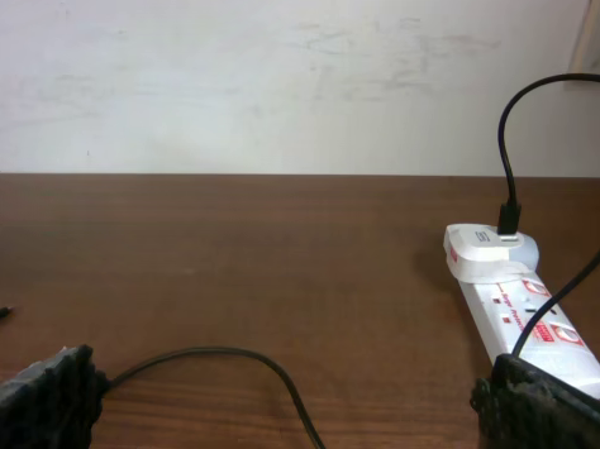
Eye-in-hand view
Operator: Does the white adapter at <491, 259> lie left or right of the jaws?
Robot: right
Operator: Distance the end effector must still advance to draw even with the white adapter at <491, 259>?
Robot: around 22.3cm
